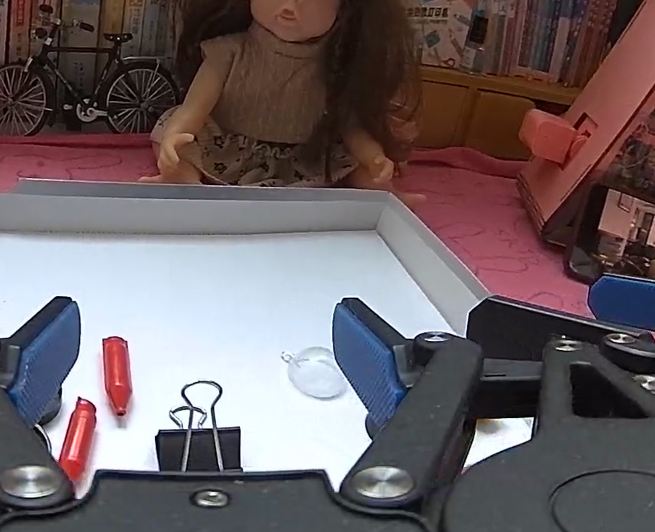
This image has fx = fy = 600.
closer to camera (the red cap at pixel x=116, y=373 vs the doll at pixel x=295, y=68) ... the red cap
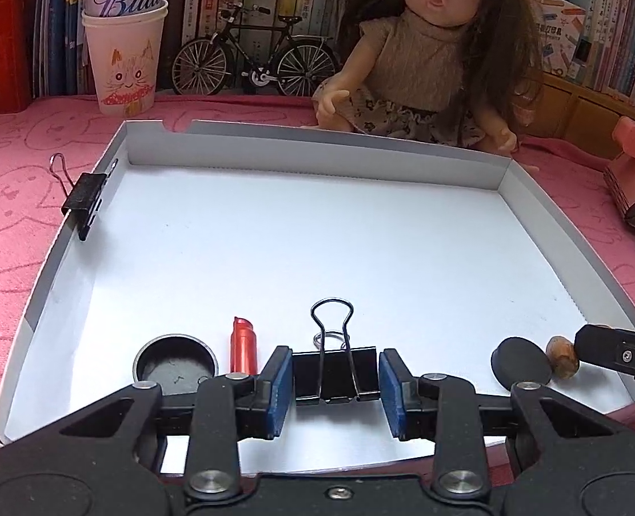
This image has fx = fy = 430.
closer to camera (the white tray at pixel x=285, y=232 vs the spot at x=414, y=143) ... the white tray at pixel x=285, y=232
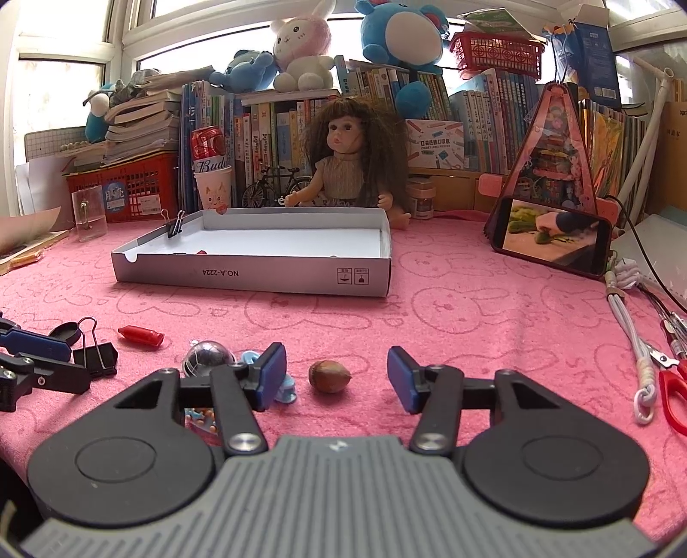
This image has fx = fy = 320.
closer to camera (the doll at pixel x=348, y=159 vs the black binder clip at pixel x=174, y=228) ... the black binder clip
